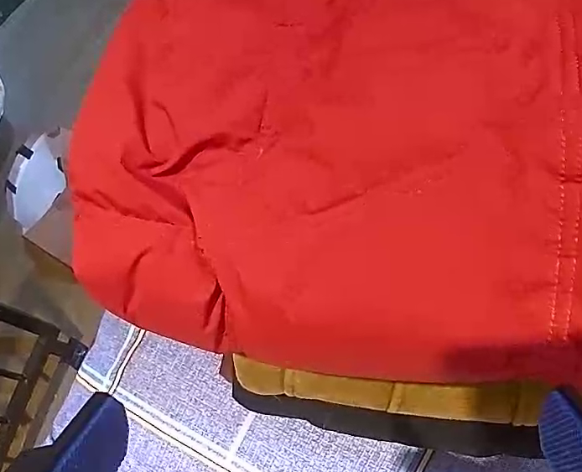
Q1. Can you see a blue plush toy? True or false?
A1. False.

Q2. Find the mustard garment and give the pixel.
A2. column 462, row 399

